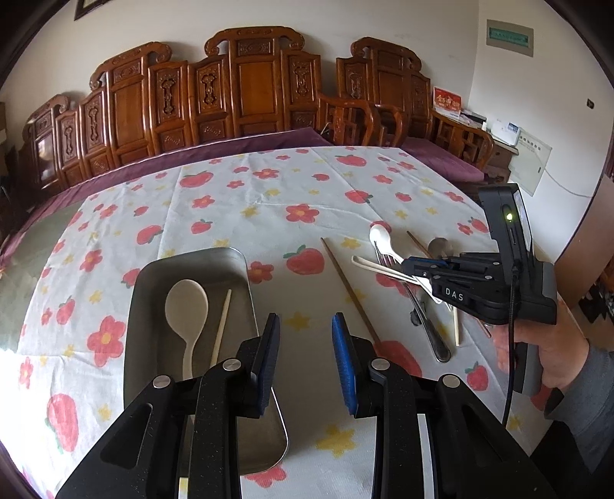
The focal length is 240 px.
The surface at (339, 283): less than 50 cm from camera?

yes

The surface at (227, 271): less than 42 cm from camera?

yes

The surface at (334, 238): less than 67 cm from camera?

yes

The surface at (435, 213): less than 20 cm from camera?

no

The surface at (282, 338): less than 10 cm from camera?

no

The surface at (500, 294): less than 10 cm from camera?

no

From the camera, how far is the surface at (134, 106)? Answer in a sentence.

I'd say 78.0 cm.

